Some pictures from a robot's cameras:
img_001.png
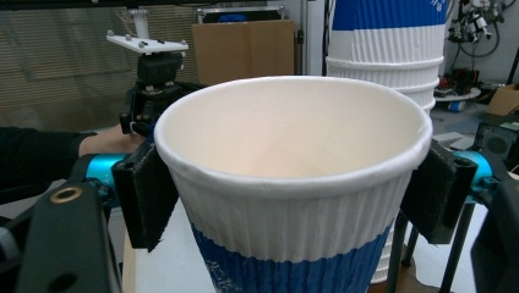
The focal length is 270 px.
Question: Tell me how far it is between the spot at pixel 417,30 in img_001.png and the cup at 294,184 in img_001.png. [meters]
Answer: Roughly 0.16 m

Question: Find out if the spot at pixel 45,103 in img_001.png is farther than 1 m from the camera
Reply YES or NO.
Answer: YES

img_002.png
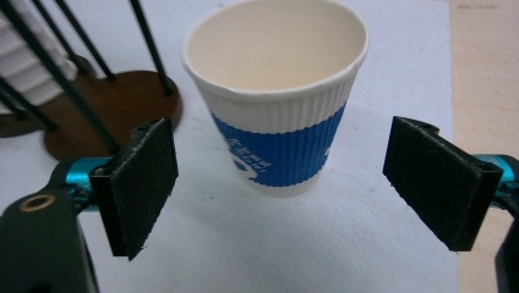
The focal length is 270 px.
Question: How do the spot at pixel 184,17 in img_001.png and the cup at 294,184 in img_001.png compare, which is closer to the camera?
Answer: The cup at 294,184 in img_001.png

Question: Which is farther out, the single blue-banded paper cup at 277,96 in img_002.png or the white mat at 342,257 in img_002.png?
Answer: The white mat

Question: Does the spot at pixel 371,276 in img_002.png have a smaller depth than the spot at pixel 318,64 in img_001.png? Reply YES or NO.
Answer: YES

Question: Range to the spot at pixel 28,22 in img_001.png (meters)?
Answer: Roughly 1.89 m

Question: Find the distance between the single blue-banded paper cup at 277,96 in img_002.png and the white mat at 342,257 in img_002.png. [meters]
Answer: Roughly 0.10 m

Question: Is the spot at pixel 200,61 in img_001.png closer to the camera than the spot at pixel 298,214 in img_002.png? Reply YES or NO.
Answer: NO

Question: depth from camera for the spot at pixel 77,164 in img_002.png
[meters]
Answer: Roughly 0.08 m

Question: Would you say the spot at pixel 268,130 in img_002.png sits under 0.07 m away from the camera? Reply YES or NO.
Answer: NO

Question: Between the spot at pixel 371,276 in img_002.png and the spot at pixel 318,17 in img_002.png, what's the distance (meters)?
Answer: Roughly 0.13 m

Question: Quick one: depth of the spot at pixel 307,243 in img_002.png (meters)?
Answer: Roughly 0.14 m

